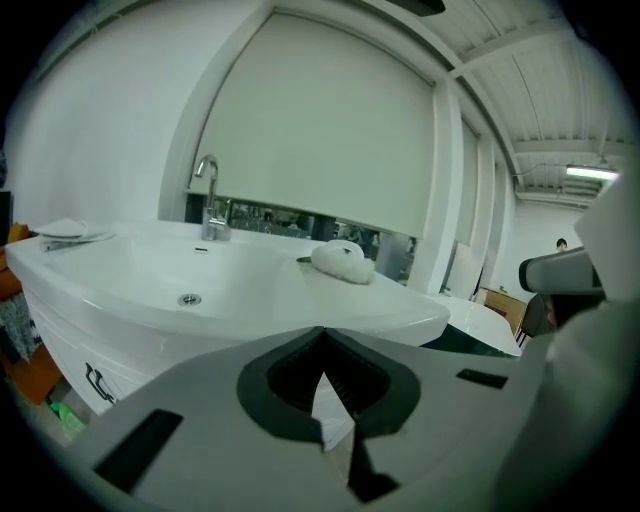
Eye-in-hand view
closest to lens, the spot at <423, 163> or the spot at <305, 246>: spot at <305, 246>
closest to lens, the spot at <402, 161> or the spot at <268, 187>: spot at <268, 187>
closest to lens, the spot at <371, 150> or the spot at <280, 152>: spot at <280, 152>
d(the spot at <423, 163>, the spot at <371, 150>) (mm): 488
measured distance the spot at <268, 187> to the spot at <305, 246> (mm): 358
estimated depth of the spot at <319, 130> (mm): 653
